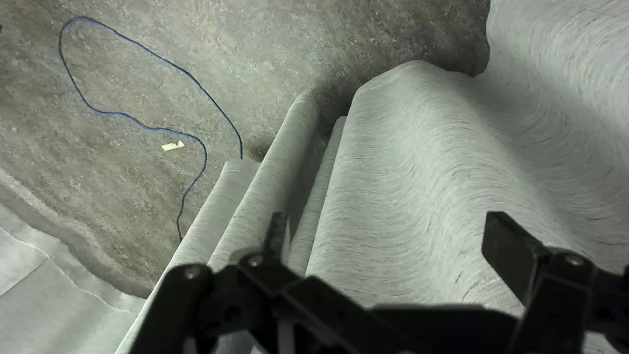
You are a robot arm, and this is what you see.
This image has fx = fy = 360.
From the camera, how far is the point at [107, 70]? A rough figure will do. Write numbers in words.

one hundred fifty-five centimetres

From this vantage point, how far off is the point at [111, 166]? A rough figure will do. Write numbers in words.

one hundred eighty-two centimetres

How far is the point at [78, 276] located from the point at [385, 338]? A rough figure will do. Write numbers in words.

two hundred sixty-nine centimetres

